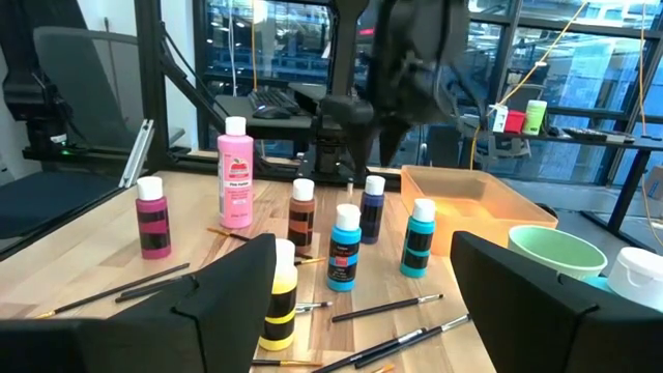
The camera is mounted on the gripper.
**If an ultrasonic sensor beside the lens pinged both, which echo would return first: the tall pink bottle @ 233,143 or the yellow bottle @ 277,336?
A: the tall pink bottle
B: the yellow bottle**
B

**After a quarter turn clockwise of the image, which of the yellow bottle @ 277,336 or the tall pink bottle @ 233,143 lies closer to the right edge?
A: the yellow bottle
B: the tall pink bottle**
B

